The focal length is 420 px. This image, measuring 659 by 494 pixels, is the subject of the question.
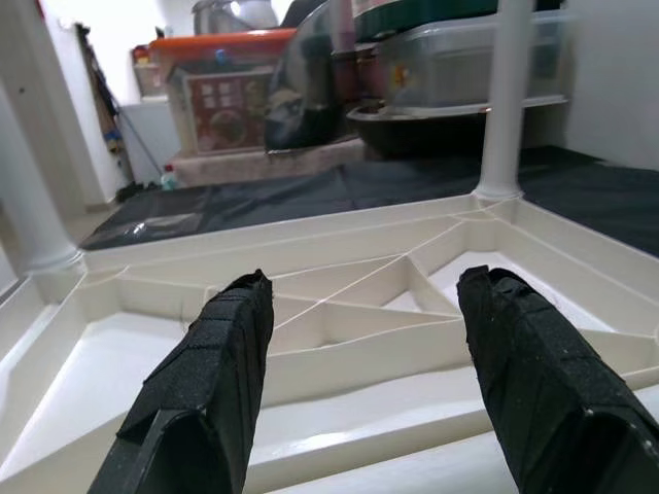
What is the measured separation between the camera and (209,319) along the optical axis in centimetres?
8.0

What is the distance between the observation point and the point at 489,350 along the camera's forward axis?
9.0 cm

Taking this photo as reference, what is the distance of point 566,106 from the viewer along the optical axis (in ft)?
2.575

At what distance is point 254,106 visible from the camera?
106.1 cm

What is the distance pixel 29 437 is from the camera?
0.241 meters

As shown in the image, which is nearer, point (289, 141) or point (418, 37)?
point (418, 37)

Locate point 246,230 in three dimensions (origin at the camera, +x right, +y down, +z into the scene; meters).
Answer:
(-0.090, -0.017, 0.442)

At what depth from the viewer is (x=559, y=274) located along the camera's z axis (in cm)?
33.0

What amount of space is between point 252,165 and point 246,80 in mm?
207

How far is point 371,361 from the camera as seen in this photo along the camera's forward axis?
243 mm

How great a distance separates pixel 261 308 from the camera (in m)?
0.097

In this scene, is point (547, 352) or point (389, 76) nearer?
point (547, 352)

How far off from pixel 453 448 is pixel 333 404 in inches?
3.06

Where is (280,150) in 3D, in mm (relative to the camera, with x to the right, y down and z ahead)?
(-133, -247, 1088)

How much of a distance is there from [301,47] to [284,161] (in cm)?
28.3

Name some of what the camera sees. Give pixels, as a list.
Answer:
- clear bin [453, 62]

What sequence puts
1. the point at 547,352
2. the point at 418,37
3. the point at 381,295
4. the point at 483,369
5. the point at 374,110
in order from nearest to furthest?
1. the point at 547,352
2. the point at 483,369
3. the point at 381,295
4. the point at 418,37
5. the point at 374,110

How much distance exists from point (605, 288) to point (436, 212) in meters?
0.207
